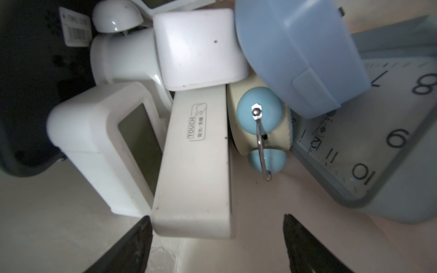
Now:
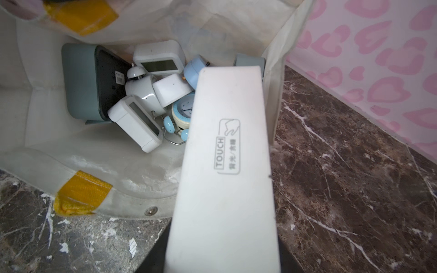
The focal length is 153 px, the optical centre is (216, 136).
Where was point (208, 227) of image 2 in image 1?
moved
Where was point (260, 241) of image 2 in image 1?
moved
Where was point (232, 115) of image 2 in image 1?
moved
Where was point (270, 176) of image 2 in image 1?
moved
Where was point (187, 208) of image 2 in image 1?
moved
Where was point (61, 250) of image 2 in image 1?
out of view
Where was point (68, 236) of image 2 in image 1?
out of view
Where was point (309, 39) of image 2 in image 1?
out of view
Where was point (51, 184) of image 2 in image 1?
out of view
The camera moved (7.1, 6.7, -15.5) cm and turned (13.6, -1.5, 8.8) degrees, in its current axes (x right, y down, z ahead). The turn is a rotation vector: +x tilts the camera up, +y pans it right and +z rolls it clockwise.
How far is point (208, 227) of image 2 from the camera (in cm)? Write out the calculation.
In image 1: it moved, so can't triangulate
Depth ~ 6.7 cm
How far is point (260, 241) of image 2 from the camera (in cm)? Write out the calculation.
In image 1: it moved, so can't triangulate
Depth ~ 6.4 cm
